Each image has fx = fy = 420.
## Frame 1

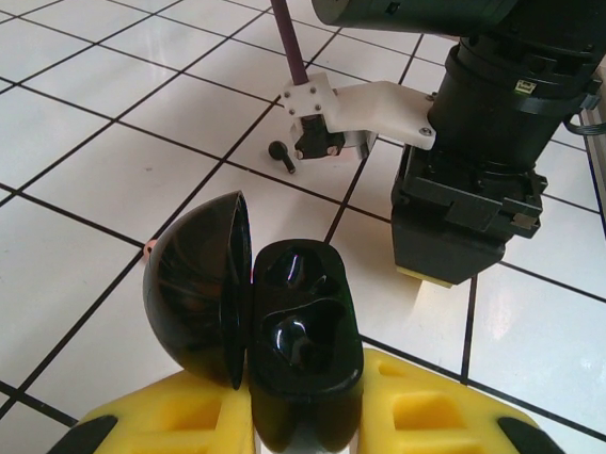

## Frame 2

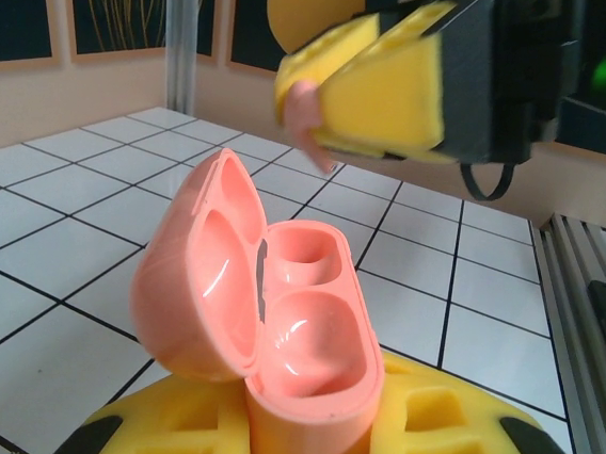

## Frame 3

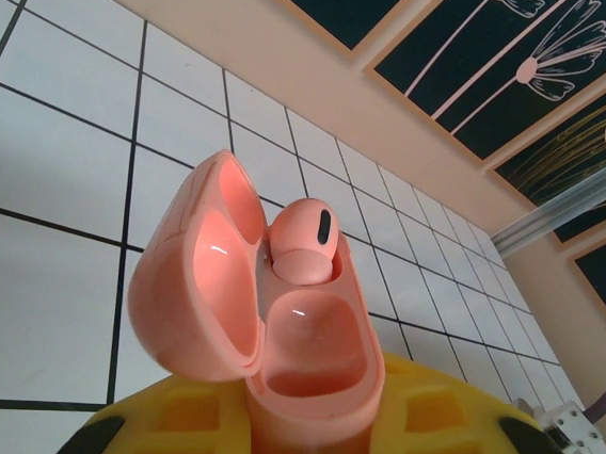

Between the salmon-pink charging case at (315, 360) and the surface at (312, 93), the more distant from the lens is the surface at (312, 93).
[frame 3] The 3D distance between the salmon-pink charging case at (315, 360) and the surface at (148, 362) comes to 8 inches.
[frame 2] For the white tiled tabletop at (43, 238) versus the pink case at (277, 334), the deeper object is the white tiled tabletop.
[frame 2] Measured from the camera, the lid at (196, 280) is 2 inches away.
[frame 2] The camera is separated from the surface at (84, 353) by 12 inches.
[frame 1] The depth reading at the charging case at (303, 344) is 3 inches.
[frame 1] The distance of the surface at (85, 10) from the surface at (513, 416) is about 22 inches.
